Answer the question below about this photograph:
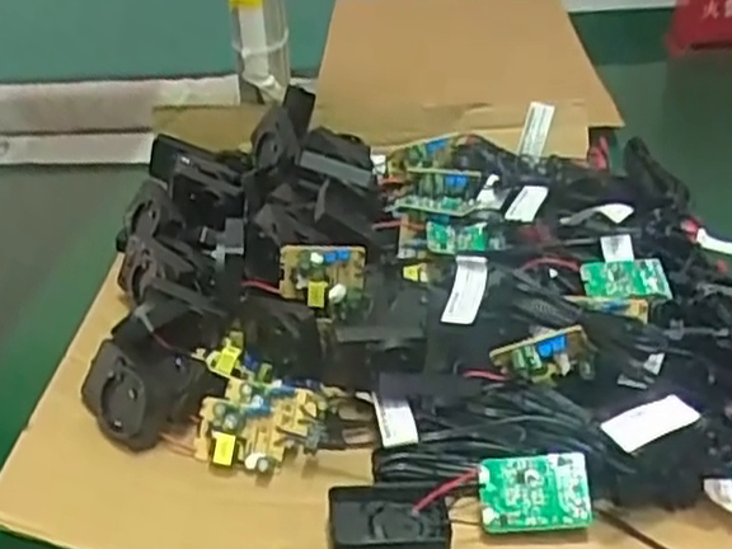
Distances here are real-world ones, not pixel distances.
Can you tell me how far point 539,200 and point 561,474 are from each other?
222mm

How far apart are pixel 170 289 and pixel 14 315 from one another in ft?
1.917

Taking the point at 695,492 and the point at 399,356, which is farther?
the point at 399,356

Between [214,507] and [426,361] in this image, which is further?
[426,361]

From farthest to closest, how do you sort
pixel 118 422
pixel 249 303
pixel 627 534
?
pixel 249 303, pixel 118 422, pixel 627 534

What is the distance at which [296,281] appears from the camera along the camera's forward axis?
21.72 inches

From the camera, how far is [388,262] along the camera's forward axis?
55.9cm

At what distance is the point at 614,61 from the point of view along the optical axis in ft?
7.492

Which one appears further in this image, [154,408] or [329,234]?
[329,234]

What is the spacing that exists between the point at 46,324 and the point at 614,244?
72.5 centimetres

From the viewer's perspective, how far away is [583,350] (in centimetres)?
49.5

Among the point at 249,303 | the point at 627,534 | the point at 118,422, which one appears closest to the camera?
the point at 627,534

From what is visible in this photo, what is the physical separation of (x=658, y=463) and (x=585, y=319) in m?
0.084

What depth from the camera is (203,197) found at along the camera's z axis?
2.171ft

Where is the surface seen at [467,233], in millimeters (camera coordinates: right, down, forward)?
(66, -27, 600)

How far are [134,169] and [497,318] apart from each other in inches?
19.03

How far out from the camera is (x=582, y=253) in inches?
22.99

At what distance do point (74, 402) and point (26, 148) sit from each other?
50.0cm

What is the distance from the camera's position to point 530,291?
50.9 centimetres

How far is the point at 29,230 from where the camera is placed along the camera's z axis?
0.975m

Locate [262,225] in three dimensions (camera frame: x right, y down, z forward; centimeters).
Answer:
(-6.8, -3.2, 59.2)

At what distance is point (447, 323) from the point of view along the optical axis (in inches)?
20.66

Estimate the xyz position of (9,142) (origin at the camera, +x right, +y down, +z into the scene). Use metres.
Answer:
(-0.378, -0.140, 0.944)
